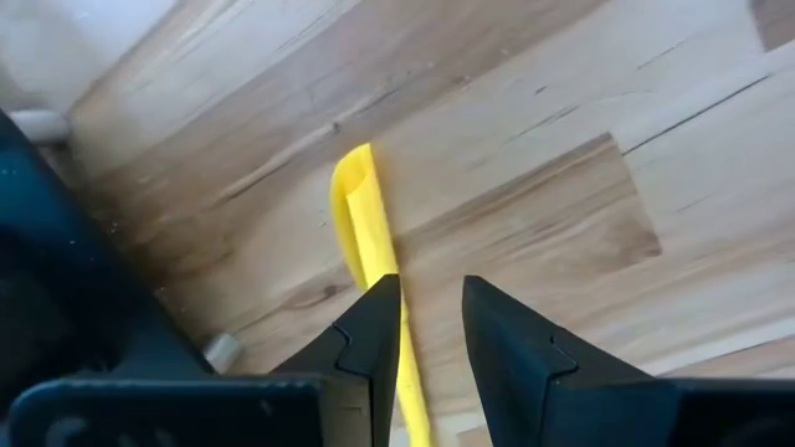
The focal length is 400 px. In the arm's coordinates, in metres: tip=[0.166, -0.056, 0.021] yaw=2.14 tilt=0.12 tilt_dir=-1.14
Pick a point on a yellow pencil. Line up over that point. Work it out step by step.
Yellow pencil: at (369, 250)
Spot straight below the gripper: (440, 254)
Gap right in the picture ≈ -0.023 m
Gap up in the picture ≈ 0.003 m
Picture right, in the arm's axes = (cos(yaw), sin(yaw)) = (cos(2.14), sin(2.14)) = (-0.539, 0.842)
Picture up, in the arm's axes = (-sin(yaw), cos(yaw)) = (-0.842, -0.539)
Move = gap right * picture right + gap up * picture up = -0.023 * (-0.539, 0.842) + 0.003 * (-0.842, -0.539) = (0.010, -0.021) m
Goal = tip + move = (0.166, -0.056) + (0.010, -0.021) = (0.176, -0.077) m
Distance to move = sqrt(0.010^2 + (-0.021)^2) = 0.023 m
Lined up to begin with (within 0.02 m)? 0.023 >= 0.02, so no
